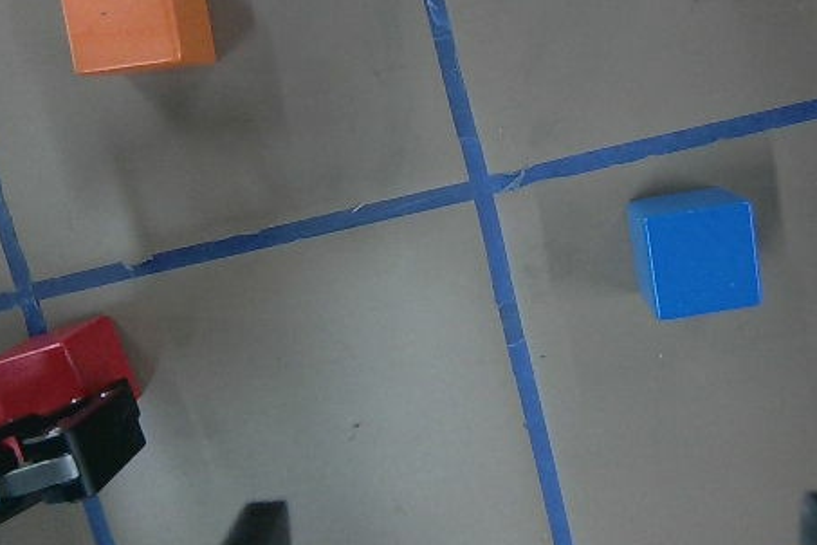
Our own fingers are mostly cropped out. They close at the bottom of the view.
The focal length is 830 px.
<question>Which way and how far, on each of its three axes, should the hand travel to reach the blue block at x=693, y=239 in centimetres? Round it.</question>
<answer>8 cm right, 3 cm up, 22 cm forward</answer>
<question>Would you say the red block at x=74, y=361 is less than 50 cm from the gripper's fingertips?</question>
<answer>Yes</answer>
